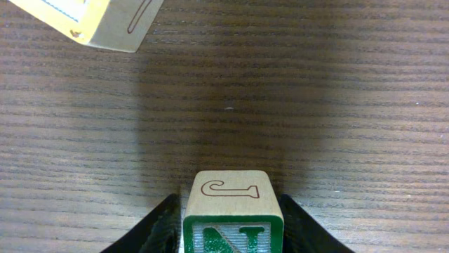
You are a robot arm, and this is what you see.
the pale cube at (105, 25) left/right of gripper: Left.
